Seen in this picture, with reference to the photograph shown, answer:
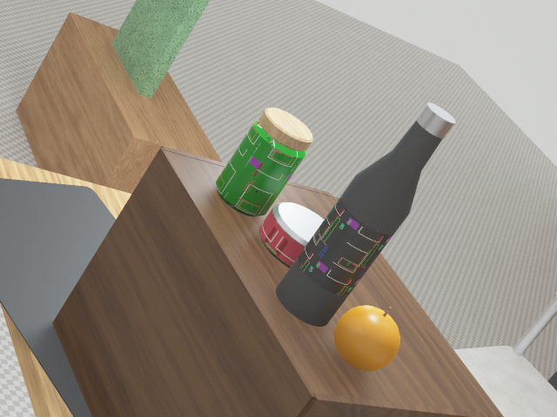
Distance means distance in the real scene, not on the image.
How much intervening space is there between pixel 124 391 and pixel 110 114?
1.855m

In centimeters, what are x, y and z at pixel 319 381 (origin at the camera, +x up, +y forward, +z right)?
(-15.1, 98.3, 3.6)

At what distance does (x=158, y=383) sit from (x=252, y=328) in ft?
0.479

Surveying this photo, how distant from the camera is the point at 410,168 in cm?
100.3

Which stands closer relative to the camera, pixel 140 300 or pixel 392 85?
pixel 140 300

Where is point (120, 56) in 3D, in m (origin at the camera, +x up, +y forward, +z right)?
(0.430, 3.189, -0.445)

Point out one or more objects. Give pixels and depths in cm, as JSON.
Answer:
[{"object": "jar", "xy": [264, 162], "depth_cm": 114.5}]

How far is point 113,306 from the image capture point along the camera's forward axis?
1.207 meters

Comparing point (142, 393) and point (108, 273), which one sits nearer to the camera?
point (142, 393)

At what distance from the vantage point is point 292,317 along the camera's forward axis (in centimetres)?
105.2

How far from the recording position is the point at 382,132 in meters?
5.339

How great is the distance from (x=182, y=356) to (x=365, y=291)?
21.2 cm

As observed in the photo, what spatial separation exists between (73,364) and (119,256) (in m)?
0.134

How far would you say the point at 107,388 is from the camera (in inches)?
46.69

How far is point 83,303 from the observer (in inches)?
49.35

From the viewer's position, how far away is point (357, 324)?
39.87 inches

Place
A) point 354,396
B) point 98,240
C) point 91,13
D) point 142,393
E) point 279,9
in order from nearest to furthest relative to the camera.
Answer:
point 354,396, point 142,393, point 98,240, point 91,13, point 279,9

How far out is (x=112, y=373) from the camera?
46.61 inches
